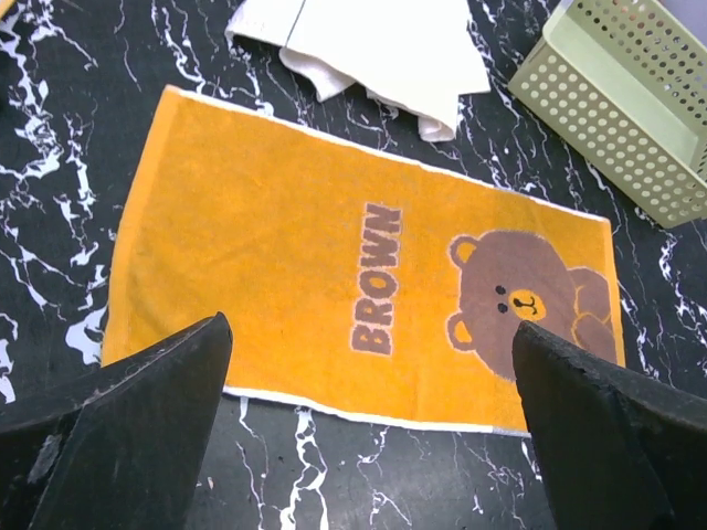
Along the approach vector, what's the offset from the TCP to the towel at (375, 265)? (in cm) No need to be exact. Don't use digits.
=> twenty centimetres
